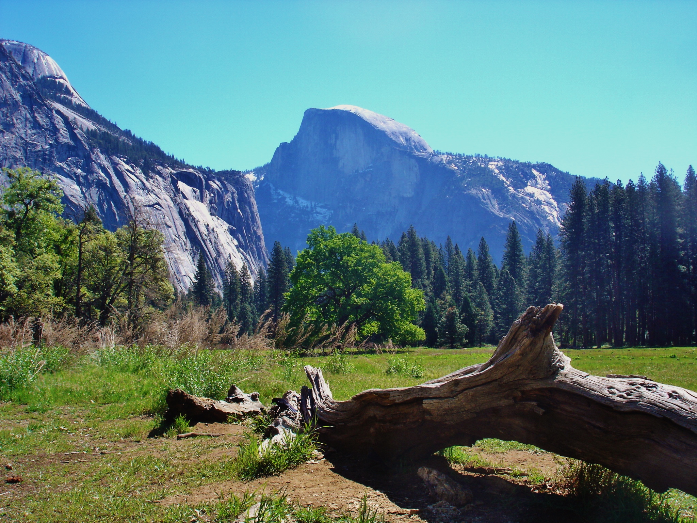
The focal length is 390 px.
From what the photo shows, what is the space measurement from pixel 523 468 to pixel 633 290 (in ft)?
161

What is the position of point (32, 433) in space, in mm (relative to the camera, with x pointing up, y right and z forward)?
(-2694, -4934, 6152)

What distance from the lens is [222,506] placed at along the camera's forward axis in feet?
10.8

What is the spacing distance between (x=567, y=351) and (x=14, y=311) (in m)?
36.6

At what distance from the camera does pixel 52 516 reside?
11.5 ft

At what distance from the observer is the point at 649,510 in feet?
10.6

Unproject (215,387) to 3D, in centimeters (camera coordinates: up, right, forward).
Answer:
(-261, -276, 816)

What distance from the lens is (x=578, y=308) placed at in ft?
148

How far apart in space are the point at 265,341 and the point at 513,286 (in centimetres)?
6457

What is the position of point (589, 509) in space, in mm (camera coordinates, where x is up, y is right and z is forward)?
(-2125, 2067, 3379)

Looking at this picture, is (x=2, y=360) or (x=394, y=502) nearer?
(x=394, y=502)

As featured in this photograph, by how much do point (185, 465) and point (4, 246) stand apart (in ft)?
86.8

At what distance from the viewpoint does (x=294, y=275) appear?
33188 millimetres

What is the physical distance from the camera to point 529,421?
396cm

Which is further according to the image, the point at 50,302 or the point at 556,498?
the point at 50,302

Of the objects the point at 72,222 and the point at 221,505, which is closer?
the point at 221,505

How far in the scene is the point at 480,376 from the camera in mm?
4141

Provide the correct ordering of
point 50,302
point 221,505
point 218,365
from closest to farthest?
point 221,505, point 218,365, point 50,302

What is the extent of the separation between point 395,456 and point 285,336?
285 inches

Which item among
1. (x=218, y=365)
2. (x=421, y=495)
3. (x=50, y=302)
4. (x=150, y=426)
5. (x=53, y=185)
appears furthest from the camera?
(x=53, y=185)

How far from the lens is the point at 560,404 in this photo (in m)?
3.75

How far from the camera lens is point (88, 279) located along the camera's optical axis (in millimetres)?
26000

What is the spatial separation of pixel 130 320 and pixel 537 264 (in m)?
61.3
